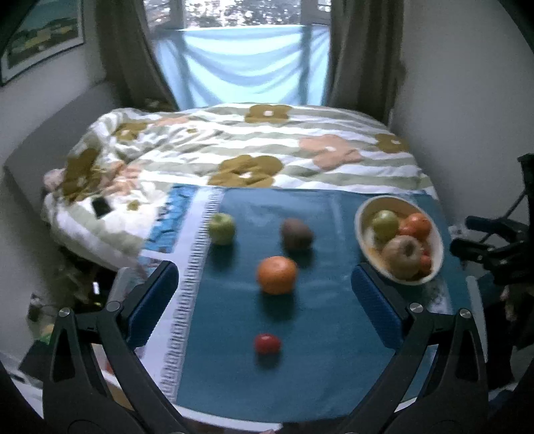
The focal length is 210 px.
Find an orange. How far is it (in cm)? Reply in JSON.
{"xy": [277, 274], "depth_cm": 26.1}
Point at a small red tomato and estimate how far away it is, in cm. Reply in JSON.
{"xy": [267, 344], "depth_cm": 21.4}
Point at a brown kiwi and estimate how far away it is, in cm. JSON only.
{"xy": [296, 234], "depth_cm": 32.0}
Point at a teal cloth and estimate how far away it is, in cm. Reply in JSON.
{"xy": [320, 320], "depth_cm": 25.2}
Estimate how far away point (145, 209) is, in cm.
64.9
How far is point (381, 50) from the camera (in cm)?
93.1
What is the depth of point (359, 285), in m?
0.096
